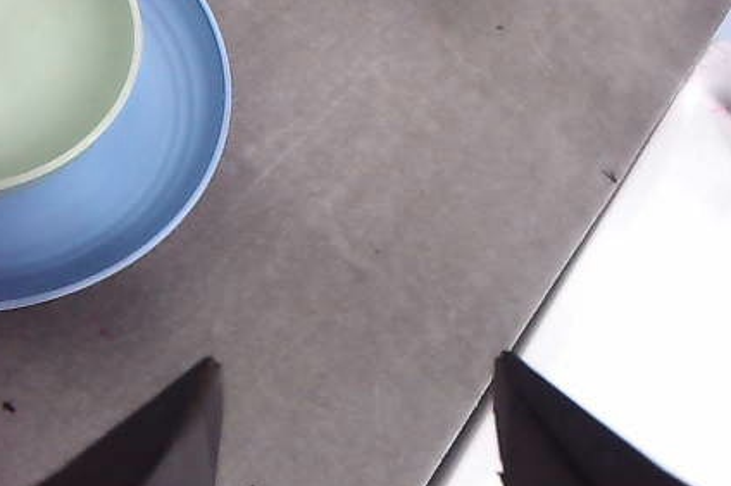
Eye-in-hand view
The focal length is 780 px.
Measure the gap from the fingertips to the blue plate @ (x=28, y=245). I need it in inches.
8.2
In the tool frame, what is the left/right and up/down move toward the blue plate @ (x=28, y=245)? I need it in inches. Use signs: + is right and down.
(-4.9, 1.9)
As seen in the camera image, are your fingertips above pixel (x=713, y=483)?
yes
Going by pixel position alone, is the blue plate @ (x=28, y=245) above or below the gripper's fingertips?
above
